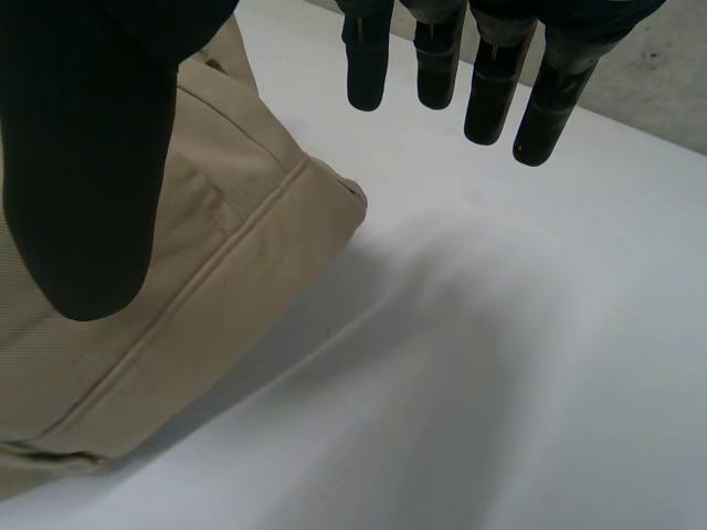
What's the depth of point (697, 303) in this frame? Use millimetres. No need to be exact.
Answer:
261
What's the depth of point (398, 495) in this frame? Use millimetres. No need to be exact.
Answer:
151
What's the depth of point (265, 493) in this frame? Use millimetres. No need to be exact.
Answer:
144
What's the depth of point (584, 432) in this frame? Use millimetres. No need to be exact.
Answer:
182
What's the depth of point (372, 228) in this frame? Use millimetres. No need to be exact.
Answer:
270
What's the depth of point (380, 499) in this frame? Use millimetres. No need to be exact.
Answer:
148
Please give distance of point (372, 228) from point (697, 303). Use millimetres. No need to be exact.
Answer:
202
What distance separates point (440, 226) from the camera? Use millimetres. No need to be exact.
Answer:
283
